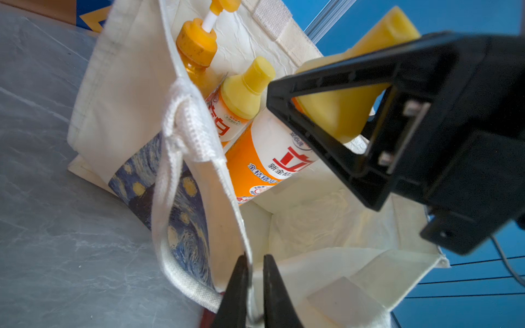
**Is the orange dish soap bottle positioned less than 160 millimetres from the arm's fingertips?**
Yes.

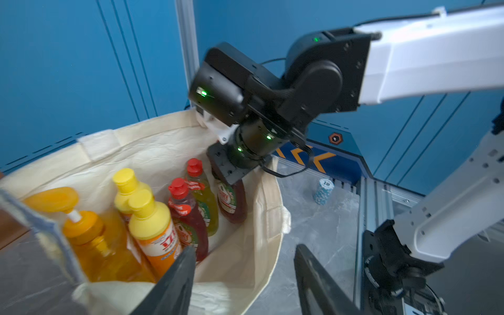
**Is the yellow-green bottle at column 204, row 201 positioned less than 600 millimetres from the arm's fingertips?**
Yes.

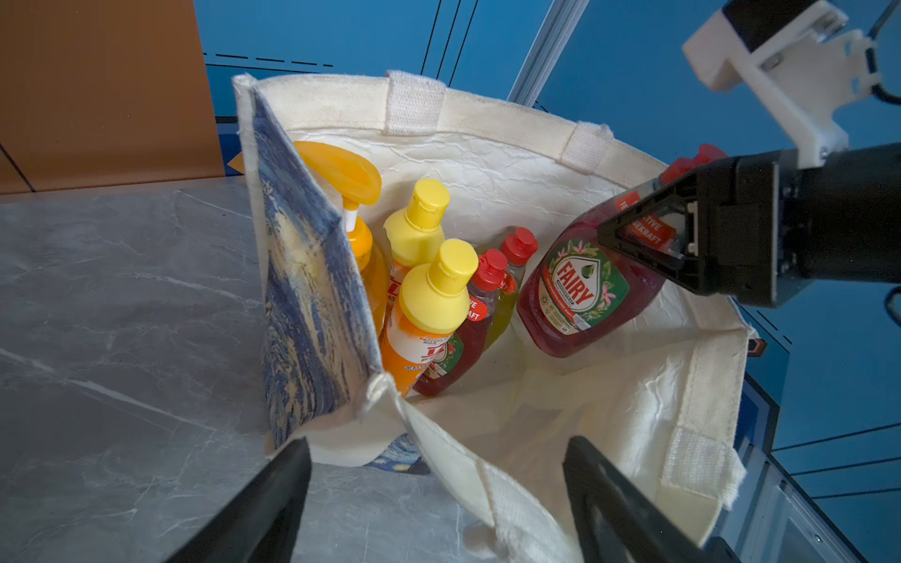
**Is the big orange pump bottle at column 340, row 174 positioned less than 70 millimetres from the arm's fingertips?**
No.

